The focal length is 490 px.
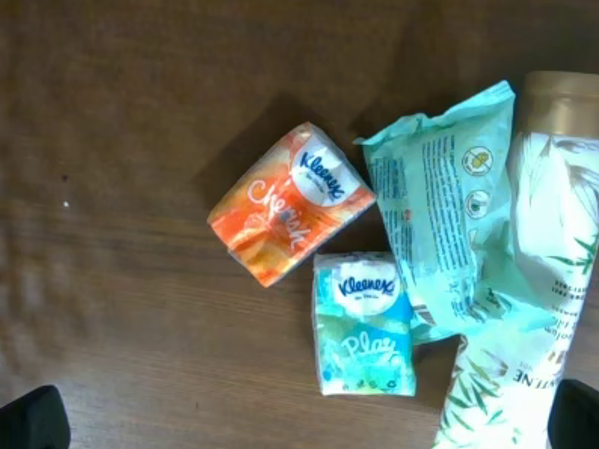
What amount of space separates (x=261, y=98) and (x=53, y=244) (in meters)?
0.15

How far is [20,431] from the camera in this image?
81mm

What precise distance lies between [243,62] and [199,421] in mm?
217

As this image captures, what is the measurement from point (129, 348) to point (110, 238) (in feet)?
0.23

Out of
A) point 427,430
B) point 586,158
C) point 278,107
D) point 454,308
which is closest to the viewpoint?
point 586,158

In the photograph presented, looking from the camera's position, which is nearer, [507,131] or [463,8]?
[507,131]

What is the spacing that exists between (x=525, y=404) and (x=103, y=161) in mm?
264

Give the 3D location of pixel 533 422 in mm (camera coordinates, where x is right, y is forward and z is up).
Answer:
(121, 246, -103)

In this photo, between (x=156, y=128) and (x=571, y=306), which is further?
(x=156, y=128)

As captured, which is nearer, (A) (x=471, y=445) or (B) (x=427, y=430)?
(A) (x=471, y=445)

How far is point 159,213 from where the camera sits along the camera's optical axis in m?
0.29

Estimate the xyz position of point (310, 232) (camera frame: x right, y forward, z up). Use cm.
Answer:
(0.5, 25.0, -0.4)

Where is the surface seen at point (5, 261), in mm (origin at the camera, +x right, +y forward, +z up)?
(-179, 300, -23)

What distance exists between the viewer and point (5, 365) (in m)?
0.31

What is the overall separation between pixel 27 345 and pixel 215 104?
0.19 meters

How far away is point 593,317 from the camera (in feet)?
0.89

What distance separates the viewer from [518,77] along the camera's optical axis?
25.5 centimetres

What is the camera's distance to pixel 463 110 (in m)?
0.23

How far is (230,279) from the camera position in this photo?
28.8cm

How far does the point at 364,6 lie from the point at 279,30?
0.05 metres

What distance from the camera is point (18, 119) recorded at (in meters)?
0.28

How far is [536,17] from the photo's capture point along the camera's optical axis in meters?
0.25

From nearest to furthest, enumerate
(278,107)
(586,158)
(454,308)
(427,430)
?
1. (586,158)
2. (454,308)
3. (278,107)
4. (427,430)
